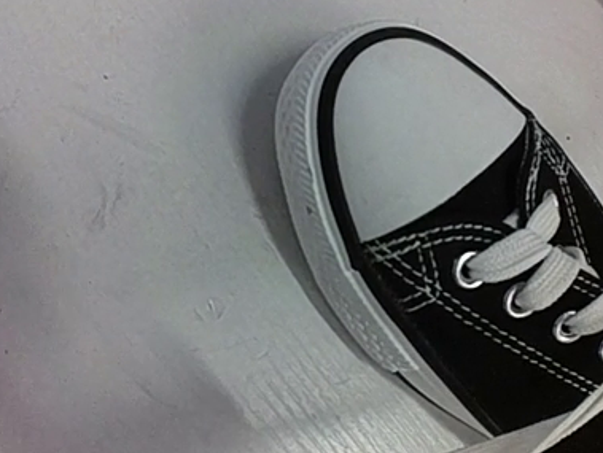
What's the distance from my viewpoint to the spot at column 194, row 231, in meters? Approximately 0.152 m.
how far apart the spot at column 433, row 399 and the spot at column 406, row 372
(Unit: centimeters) Approximately 1.2 cm.
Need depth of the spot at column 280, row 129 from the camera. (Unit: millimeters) Approximately 142 mm.
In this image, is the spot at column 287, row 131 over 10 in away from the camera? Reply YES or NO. NO.
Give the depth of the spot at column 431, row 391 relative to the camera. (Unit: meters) Approximately 0.139 m.
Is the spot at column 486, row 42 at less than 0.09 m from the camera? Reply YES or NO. NO.
